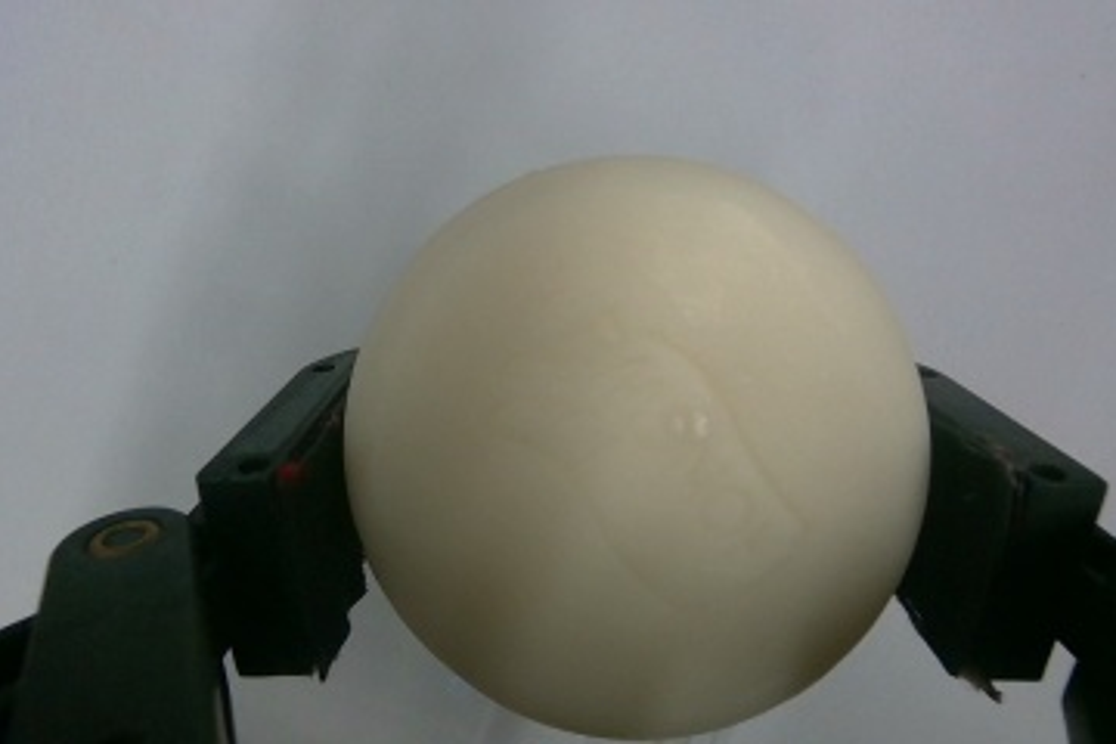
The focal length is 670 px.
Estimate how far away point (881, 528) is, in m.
0.071
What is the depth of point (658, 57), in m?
0.165
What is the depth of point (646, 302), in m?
0.067
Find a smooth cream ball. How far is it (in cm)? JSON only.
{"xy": [640, 444], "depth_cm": 6.6}
